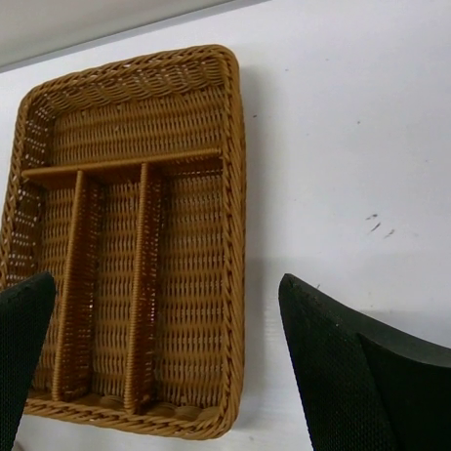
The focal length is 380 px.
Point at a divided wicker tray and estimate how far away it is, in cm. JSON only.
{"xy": [125, 202], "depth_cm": 47.4}
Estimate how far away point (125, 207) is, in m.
0.47
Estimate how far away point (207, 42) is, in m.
0.50
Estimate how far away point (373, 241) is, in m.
0.37
